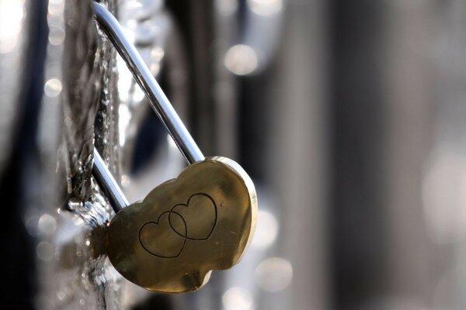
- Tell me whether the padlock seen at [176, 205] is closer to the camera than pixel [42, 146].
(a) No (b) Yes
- (a)
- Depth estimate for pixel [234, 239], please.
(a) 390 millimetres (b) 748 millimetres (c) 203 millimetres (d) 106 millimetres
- (a)
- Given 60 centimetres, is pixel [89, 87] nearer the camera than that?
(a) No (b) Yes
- (b)
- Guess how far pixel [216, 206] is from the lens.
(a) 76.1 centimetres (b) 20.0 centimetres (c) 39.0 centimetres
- (c)
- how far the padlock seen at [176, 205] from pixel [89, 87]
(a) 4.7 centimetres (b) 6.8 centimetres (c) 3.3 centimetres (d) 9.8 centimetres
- (a)
